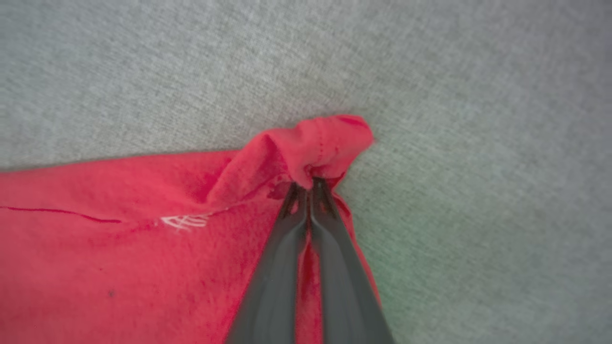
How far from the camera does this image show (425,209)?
0.291 ft

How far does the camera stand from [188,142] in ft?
0.261

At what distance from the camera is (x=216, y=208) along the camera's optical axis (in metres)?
0.082

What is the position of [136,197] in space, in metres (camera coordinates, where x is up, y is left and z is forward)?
(-0.010, 0.057, 0.078)

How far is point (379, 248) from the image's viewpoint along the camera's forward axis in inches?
3.62

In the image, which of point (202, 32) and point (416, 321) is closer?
point (202, 32)

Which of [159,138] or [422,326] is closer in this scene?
[159,138]

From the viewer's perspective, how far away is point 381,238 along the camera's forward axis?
0.091m

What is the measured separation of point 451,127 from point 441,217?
34 mm

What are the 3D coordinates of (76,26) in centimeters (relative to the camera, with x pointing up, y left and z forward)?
(4.6, 7.3, 7.0)

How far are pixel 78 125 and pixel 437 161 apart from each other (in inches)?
5.03

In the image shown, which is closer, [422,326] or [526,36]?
[526,36]

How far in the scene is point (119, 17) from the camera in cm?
7.0

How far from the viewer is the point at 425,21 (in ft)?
0.243

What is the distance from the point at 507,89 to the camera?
0.262ft

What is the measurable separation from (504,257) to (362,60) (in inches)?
3.94

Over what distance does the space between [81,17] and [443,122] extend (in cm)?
12.4

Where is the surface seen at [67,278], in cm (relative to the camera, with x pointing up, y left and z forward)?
(-4.3, 9.3, 8.6)

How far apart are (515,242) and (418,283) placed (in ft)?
0.145

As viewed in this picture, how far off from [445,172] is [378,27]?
5.6cm

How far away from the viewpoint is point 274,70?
75 millimetres
